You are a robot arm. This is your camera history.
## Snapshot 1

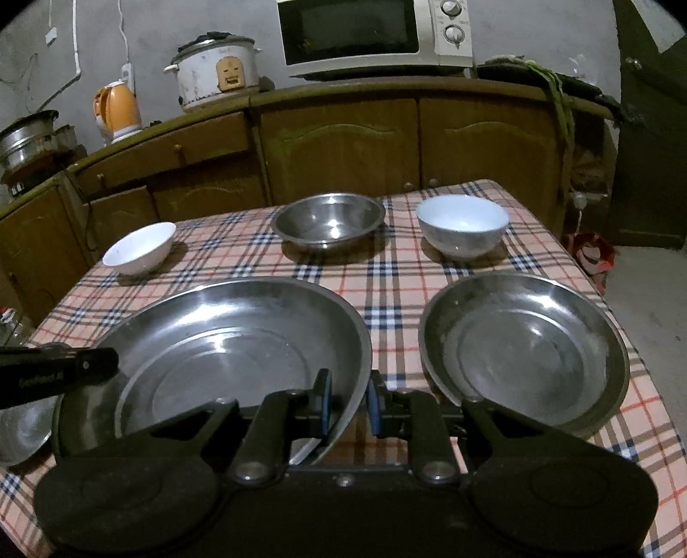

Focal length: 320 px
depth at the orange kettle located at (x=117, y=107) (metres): 0.728
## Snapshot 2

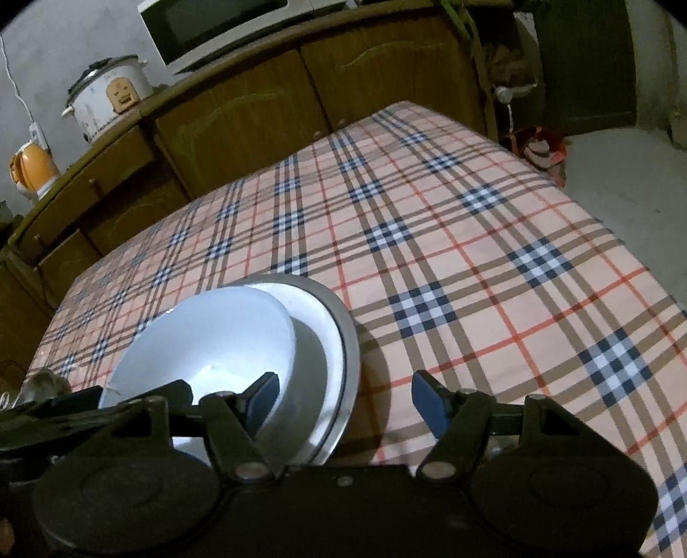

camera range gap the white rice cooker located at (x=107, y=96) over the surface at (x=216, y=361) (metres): 0.391
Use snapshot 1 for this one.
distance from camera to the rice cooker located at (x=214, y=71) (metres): 0.697
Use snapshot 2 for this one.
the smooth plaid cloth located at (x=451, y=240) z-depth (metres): 0.260
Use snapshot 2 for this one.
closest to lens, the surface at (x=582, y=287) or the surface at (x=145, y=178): surface at (x=582, y=287)
